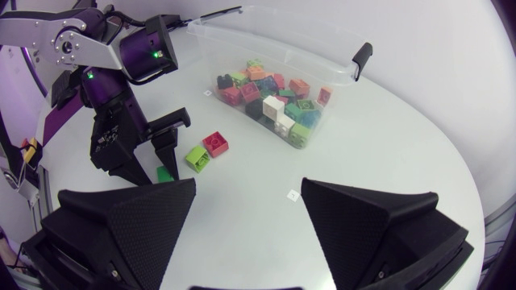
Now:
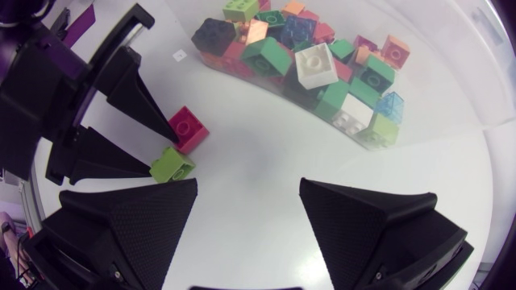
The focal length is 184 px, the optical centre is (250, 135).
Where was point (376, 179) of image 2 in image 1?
[308, 162]
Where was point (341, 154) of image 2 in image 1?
[280, 152]
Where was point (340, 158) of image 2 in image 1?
[280, 154]
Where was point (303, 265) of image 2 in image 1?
[270, 220]
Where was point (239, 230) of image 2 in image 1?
[223, 201]
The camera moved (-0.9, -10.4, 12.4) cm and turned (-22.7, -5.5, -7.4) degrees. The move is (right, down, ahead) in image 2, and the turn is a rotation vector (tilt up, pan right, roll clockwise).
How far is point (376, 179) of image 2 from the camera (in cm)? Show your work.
Match in image 1: (308, 162)
Lens distortion: too large to triangulate
Depth by eye ≈ 16.1 cm
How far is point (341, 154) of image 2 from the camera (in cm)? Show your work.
Match in image 1: (280, 152)
Lens distortion: too large to triangulate
Depth by eye ≈ 17.1 cm
